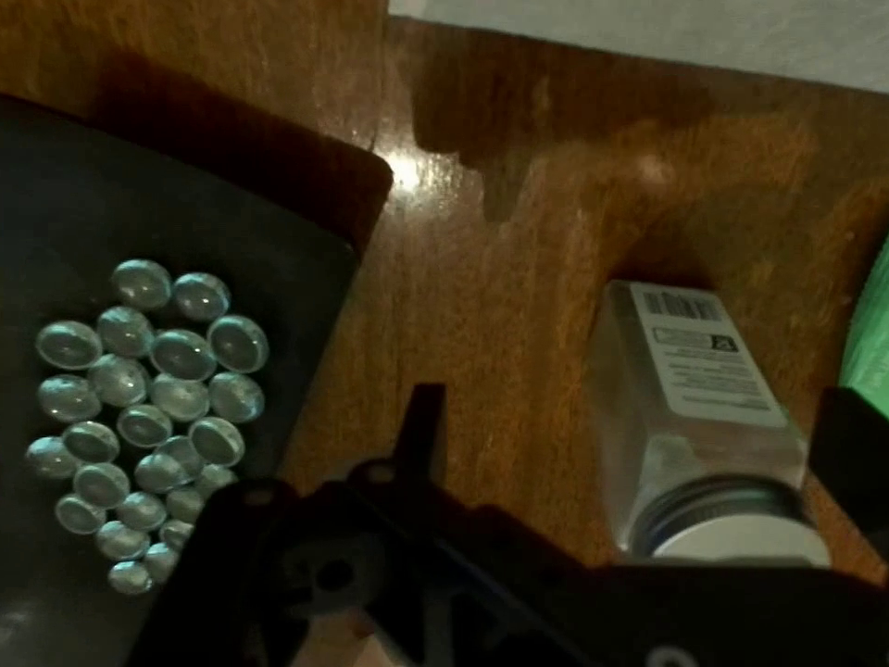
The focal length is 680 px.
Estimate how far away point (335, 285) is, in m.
0.198
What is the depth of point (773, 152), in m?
0.205
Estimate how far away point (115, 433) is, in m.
0.234
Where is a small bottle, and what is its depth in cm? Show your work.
Position in the image: (696, 371)
Edge pixels: (597, 442), (787, 413)
Apparent size = sqrt((787 - 597)^2 + (442 - 413)^2) = 192 px
Physical size: about 5.0 cm
Depth = focal length * physical size / apparent size = 680 * 5.0 / 192 = 17.7 cm
